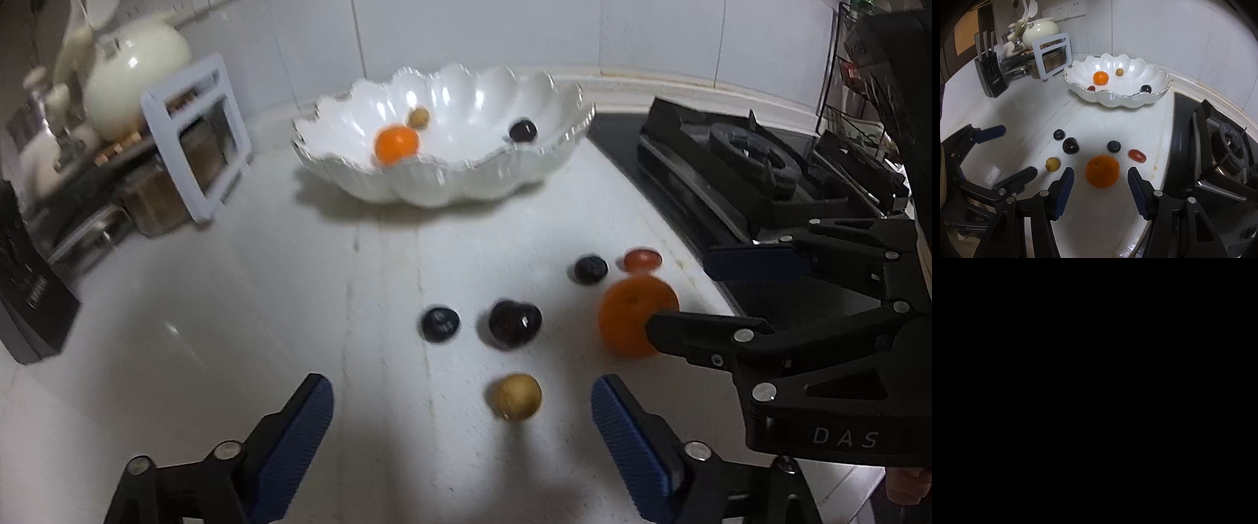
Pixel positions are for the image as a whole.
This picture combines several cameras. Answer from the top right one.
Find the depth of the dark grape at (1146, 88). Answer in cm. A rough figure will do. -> 29 cm
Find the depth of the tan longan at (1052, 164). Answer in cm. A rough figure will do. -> 17 cm
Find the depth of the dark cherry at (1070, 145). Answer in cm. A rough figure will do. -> 19 cm
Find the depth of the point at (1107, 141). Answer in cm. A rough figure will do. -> 22 cm
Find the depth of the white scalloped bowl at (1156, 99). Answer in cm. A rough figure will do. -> 23 cm
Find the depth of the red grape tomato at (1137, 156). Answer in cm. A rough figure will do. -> 18 cm
